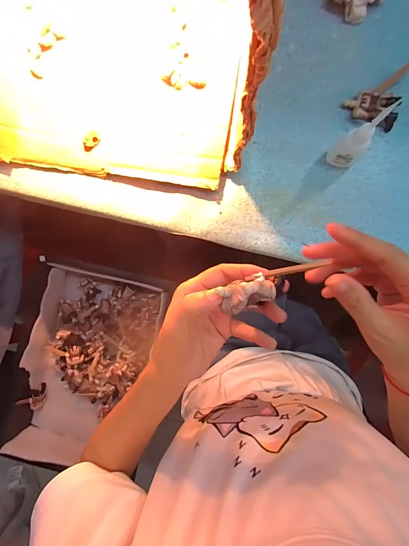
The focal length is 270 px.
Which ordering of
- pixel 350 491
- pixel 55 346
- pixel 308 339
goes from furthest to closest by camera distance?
1. pixel 55 346
2. pixel 308 339
3. pixel 350 491

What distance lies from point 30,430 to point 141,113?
2.379ft

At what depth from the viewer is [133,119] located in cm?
32.6

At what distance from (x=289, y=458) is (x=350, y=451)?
0.054 m

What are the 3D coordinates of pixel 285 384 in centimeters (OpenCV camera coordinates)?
(12.8, 17.4, 41.9)

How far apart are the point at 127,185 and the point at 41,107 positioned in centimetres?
13.8

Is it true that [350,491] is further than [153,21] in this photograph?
No

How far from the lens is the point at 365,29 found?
316mm

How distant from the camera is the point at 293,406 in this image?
1.011ft

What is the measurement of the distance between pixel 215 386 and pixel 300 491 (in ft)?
0.862

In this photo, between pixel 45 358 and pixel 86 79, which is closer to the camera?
pixel 86 79

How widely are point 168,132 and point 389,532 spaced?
401 millimetres

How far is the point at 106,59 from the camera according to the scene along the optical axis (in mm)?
326

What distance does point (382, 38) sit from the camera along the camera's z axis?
1.034 feet

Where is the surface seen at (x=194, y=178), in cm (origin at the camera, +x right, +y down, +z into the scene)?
(-1.2, -11.3, 32.1)

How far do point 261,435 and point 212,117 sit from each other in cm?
35.1

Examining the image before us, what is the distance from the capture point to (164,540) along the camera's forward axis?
0.199m

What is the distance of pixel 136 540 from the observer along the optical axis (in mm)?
205

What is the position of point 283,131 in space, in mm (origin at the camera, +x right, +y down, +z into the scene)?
(97, -172, 325)

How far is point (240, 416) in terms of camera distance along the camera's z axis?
0.299 m

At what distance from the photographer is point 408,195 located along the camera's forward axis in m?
0.311

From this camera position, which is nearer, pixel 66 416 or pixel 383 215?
pixel 383 215

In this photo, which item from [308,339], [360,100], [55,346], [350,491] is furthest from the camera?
[55,346]
